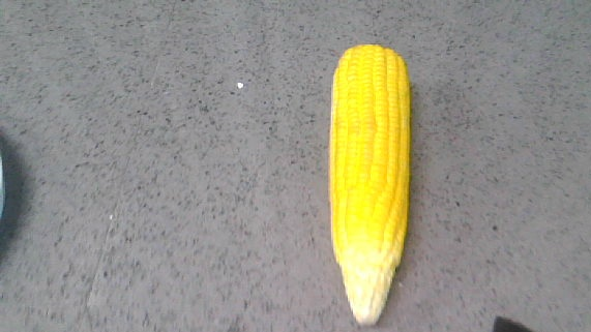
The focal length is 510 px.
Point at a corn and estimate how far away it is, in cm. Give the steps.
Location: (368, 144)
Endpoints: (329, 185), (408, 185)
Apparent size = 408 - 329 = 79 px
Real size ≈ 4.5 cm
Depth = focal length · real size / apparent size = 510 · 4.5 / 79 = 29.1 cm
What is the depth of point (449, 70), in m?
0.385
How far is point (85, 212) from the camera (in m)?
0.316
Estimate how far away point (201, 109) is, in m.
0.360
